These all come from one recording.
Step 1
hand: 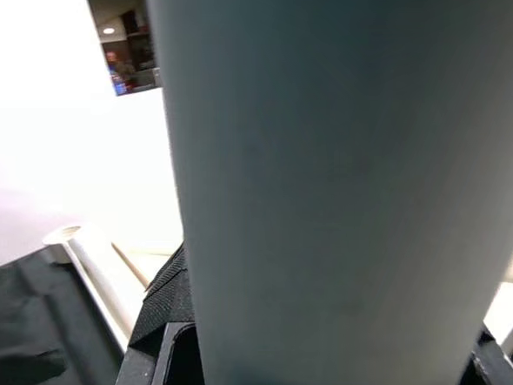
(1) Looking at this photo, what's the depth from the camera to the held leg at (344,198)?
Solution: ~4.3 cm
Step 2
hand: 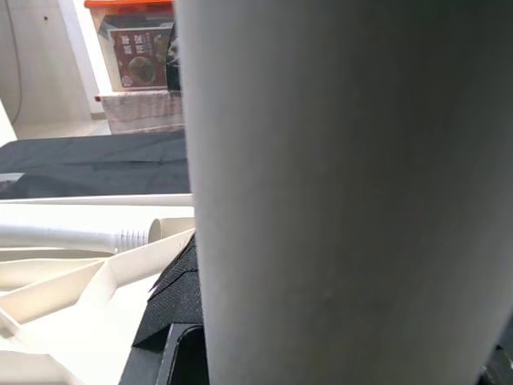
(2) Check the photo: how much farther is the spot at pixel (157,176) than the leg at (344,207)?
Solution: ~49.7 cm
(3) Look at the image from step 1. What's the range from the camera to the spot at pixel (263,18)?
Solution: ~3.8 cm
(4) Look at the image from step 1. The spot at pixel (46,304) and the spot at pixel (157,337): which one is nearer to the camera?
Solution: The spot at pixel (157,337)
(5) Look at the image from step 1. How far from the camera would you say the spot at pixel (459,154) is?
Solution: ~4.0 cm
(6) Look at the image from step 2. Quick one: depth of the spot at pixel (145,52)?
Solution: ~110.8 cm
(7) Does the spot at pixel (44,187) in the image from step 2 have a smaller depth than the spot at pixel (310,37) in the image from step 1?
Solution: No
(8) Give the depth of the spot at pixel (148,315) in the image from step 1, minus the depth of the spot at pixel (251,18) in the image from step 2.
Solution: 3.1 cm
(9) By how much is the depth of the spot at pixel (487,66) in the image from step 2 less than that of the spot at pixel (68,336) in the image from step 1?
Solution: 32.1 cm
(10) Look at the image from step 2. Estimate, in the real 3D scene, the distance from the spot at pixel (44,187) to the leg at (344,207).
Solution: ~58.2 cm
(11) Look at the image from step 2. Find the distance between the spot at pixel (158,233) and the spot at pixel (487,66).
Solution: ~35.1 cm
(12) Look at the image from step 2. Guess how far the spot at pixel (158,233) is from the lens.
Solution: ~36.0 cm
